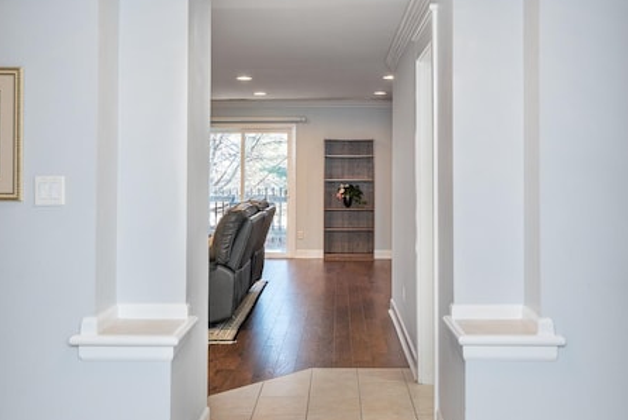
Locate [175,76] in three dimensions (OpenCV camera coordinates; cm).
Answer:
(-57, -54, 273)

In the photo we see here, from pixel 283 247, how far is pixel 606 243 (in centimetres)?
826

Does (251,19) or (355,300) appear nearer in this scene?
(251,19)

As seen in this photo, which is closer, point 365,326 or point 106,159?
point 106,159

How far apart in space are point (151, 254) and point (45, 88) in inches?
29.8

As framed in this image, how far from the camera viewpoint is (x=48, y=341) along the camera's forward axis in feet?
8.22

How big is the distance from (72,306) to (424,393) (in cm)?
212

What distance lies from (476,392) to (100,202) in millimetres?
1577

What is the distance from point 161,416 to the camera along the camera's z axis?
8.12 feet

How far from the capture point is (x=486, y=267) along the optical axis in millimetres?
2708

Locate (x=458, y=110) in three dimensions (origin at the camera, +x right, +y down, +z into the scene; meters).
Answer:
(0.59, -0.40, 2.70)

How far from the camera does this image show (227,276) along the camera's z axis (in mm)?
5544

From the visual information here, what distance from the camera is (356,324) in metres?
5.65

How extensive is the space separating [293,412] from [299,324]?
2.15 meters

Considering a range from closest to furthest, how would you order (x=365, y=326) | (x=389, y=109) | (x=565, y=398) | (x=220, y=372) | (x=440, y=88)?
1. (x=565, y=398)
2. (x=440, y=88)
3. (x=220, y=372)
4. (x=365, y=326)
5. (x=389, y=109)

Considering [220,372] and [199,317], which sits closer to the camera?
[199,317]

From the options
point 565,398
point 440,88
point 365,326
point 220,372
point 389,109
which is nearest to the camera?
point 565,398

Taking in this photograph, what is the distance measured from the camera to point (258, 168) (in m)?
10.6

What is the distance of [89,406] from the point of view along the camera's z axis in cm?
249

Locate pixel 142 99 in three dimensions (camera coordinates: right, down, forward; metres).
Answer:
(-0.70, -0.45, 2.73)

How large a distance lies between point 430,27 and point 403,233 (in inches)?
74.2

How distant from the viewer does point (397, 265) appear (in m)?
5.56

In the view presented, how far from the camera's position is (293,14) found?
4189mm
